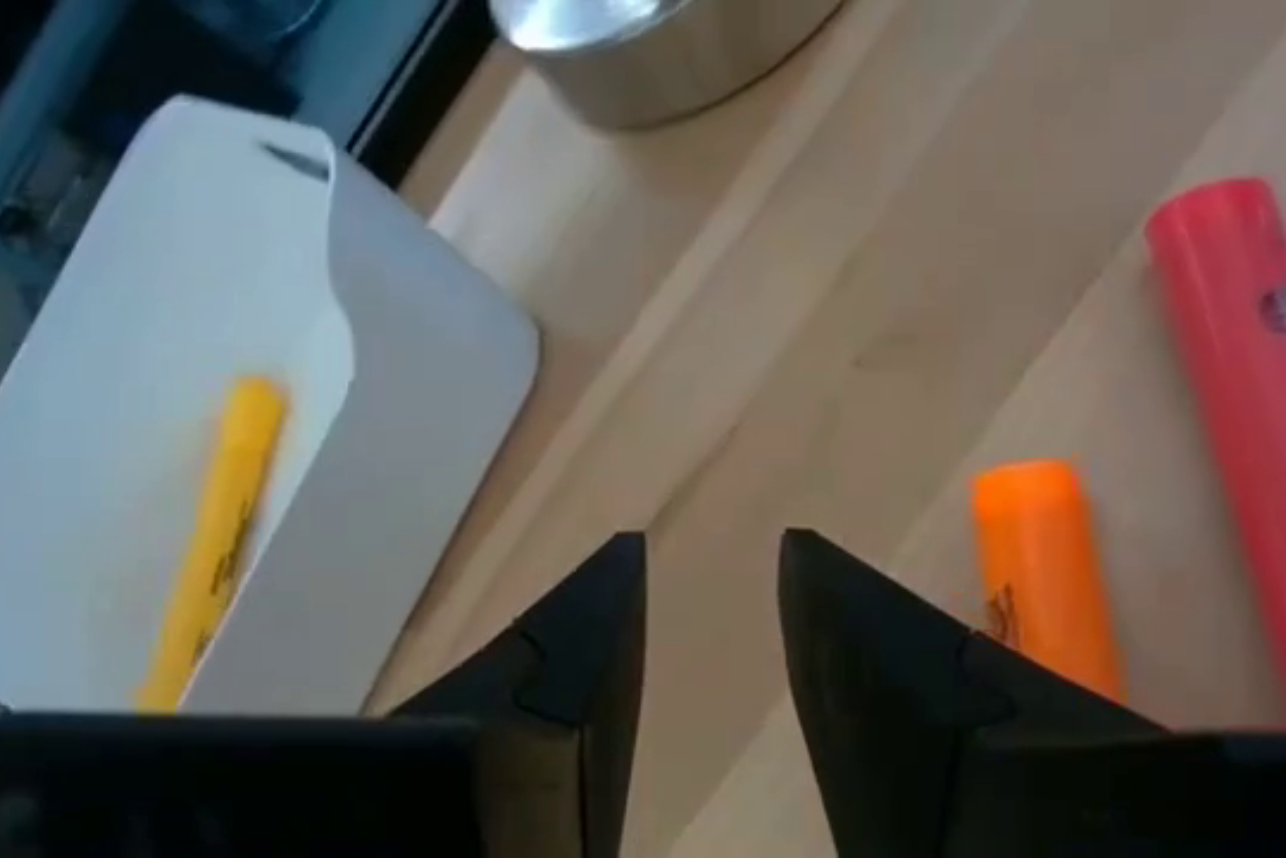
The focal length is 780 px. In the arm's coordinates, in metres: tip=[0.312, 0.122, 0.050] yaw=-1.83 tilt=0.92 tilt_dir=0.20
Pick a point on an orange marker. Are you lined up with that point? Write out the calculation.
Orange marker: pixel (1053, 585)
Spot straight below the gripper: (822, 641)
Offset right in the image ≈ 0.044 m
Offset up in the image ≈ 0.002 m
Image right, in the arm's axes = (cos(yaw), sin(yaw)) = (cos(-1.83), sin(-1.83)) = (-0.256, -0.967)
Image up, in the arm's axes = (-sin(yaw), cos(yaw)) = (0.967, -0.256)
Move = offset right · image right + offset up · image up = 0.044 · (-0.256, -0.967) + 0.002 · (0.967, -0.256) = (-0.009, -0.043) m
New position = tip + move = (0.312, 0.122) + (-0.009, -0.043) = (0.303, 0.079) m
Length of the move = √((-0.009)² + (-0.043)²) = 0.044 m
Lined up (within 0.02 m)? 0.044 ≥ 0.02, so no
